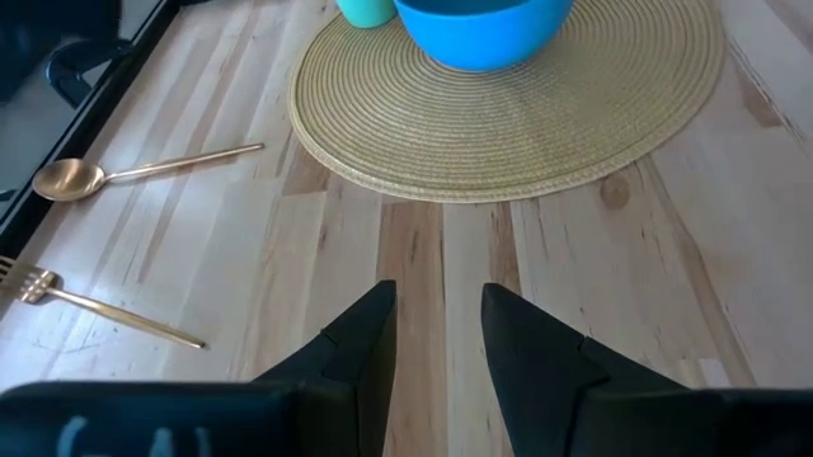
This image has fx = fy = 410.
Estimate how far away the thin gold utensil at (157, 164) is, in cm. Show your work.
Real size: about 21.5 cm
Opposite edges: (33, 185), (263, 147)
Size in the image = sqrt((263 - 33)^2 + (185 - 147)^2) = 233 px
Distance from the camera = focal length * real size / size in the image = 410 * 21.5 / 233 = 37.8 cm
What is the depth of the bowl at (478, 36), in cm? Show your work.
Real size: about 11.2 cm
Opposite edges: (410, 35), (553, 35)
Size in the image = 553 - 410 = 143 px
Distance from the camera = focal length * real size / size in the image = 410 * 11.2 / 143 = 32.1 cm
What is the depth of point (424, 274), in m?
0.256
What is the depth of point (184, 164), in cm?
37.2
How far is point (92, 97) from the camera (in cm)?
45.2
